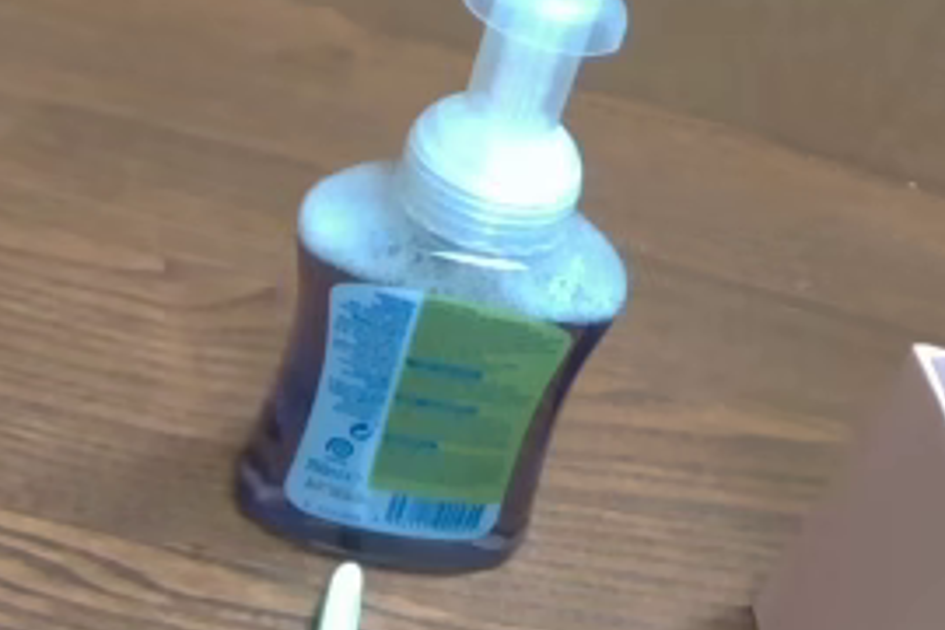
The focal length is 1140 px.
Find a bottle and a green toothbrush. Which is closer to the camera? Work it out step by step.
Bottle: at (456, 264), depth ≈ 25.6 cm
Green toothbrush: at (341, 607), depth ≈ 28.4 cm
Depths: 25.6 < 28.4
Closer: bottle
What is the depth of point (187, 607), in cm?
28.2
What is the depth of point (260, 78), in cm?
52.1
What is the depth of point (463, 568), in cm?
31.4
